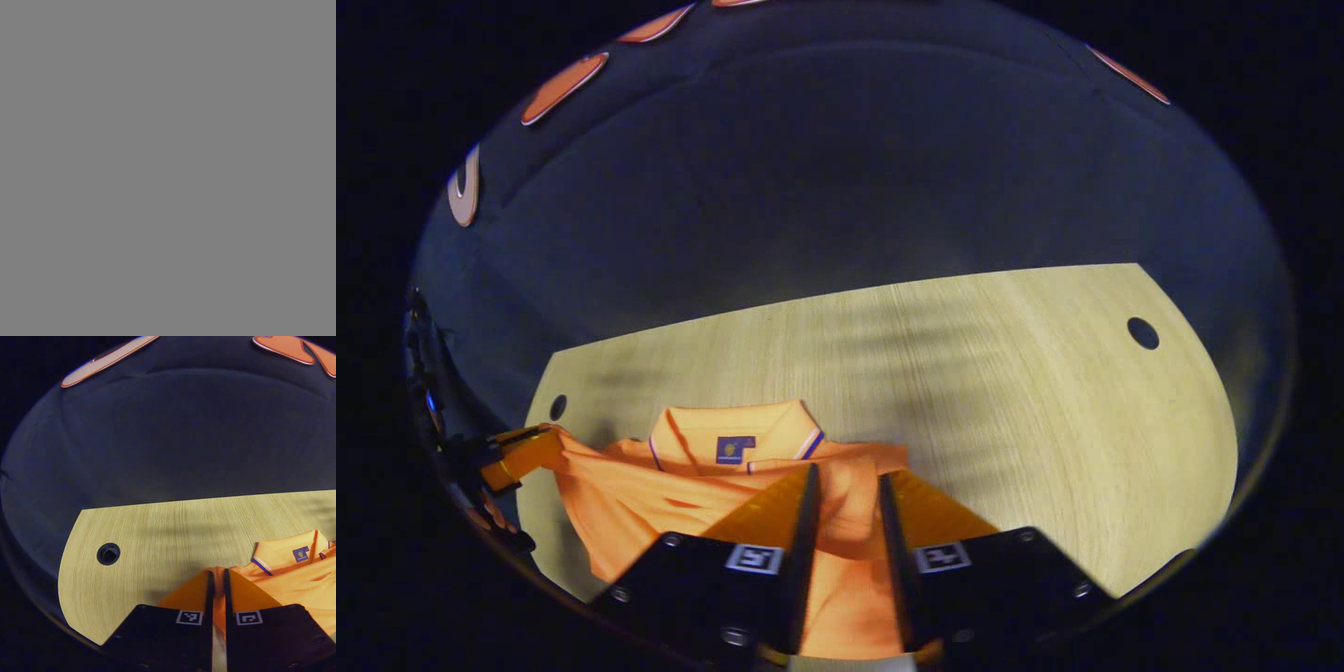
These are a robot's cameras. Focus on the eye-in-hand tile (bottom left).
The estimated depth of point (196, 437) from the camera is 225 millimeters.
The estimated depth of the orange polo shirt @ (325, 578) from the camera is 107 millimeters.
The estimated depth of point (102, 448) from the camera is 249 millimeters.
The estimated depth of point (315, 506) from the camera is 252 millimeters.
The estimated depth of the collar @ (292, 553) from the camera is 182 millimeters.
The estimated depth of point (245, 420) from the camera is 182 millimeters.
